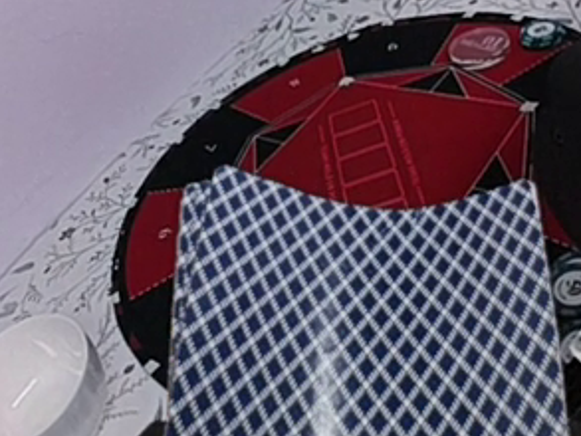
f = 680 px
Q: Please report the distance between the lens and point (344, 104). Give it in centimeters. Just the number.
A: 64.3
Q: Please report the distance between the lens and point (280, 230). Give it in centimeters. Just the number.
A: 11.4
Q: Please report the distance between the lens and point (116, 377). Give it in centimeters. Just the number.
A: 49.3
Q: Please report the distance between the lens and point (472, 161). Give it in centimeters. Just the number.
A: 50.9
